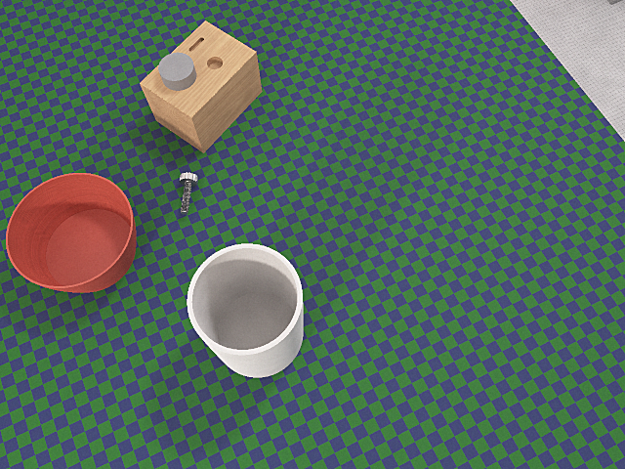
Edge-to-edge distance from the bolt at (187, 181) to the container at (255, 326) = 4.0 inches
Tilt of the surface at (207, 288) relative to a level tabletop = 89 degrees
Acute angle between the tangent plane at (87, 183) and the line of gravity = 10 degrees
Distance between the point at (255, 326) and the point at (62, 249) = 8.4 inches
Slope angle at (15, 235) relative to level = 81 degrees
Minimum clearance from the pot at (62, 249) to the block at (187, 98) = 3.8 inches
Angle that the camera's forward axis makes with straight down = 23 degrees
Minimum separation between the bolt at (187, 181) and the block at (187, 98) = 1.4 inches
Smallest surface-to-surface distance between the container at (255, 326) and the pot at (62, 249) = 3.5 inches
